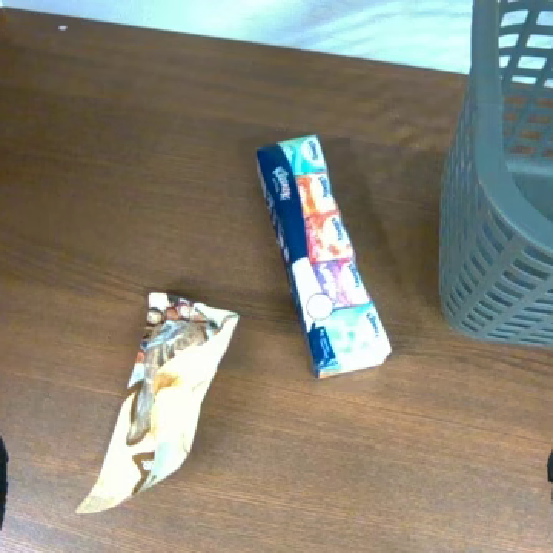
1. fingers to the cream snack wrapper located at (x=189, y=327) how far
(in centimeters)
39.9 centimeters
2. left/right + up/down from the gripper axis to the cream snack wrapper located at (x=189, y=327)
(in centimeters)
left by 10.9 centimeters, down by 18.2 centimeters
